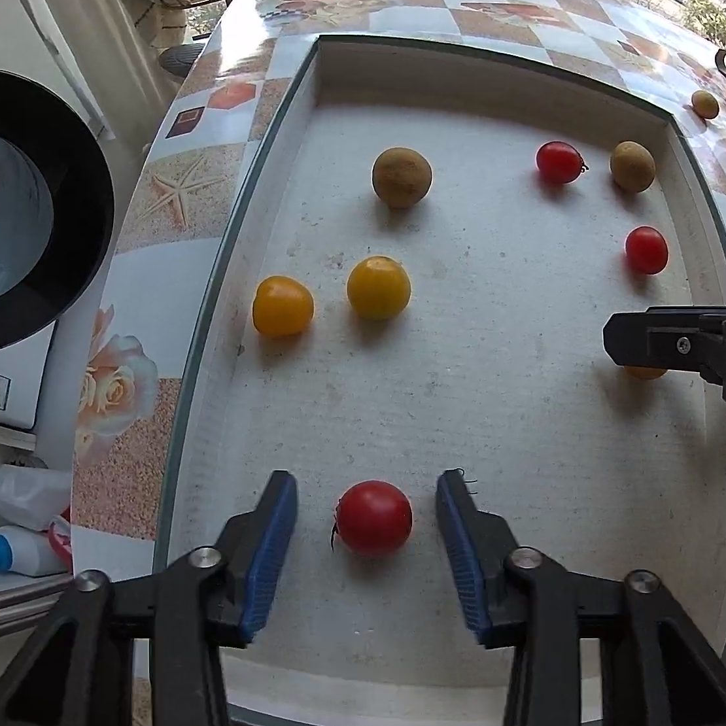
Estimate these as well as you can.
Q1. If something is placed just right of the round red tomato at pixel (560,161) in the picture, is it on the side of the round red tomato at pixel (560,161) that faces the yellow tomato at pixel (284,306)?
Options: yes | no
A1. no

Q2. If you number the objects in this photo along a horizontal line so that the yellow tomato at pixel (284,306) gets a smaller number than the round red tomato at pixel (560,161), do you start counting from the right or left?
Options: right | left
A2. left

